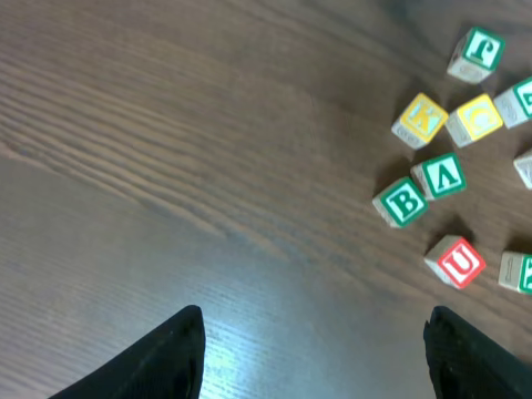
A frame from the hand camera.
Prompt: Which way should you move, and how far in each direction, so you point directly at the cube at (477, 57) in centimeters? Digits only. Count right and down as positive.
Response: [+13.4, -4.8]

Prompt: the move, not forward, that aims the claw at the block at (419, 122) in centimeters? Digits only. Positive means right and down.
Response: [+8.6, -0.1]

Prompt: Looking down the gripper's axis, how far ahead of the tips is the cube at (477, 57) in centimeters? Digits only.
Response: 24.4

Prompt: Let me know the depth of the block at (419, 122). Measure in centimeters. Digits only.
Response: 28.9

